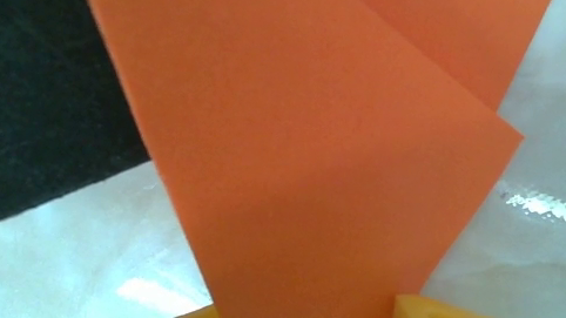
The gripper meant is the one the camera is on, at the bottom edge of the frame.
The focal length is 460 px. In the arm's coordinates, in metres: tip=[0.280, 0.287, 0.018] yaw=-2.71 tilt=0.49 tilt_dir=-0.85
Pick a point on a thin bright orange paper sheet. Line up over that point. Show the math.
Thin bright orange paper sheet: pixel (260, 78)
Spot straight below the gripper: (330, 316)
Error right in the image ~ 0.000 m
Error up in the image ~ 0.041 m
Image right, in the arm's axes = (cos(yaw), sin(yaw)) = (cos(-2.71), sin(-2.71)) = (-0.908, -0.418)
Image up, in the arm's axes = (-sin(yaw), cos(yaw)) = (0.418, -0.908)
Move = error right * image right + error up * image up = 0.000 * (-0.908, -0.418) + 0.041 * (0.418, -0.908) = (0.017, -0.037) m
New position = tip + move = (0.280, 0.287) + (0.017, -0.037) = (0.297, 0.250) m
Distance to move = sqrt(0.017**2 + (-0.037)**2) = 0.041 m
Lined up before the move (within 0.02 m)? 0.041 >= 0.02, so no
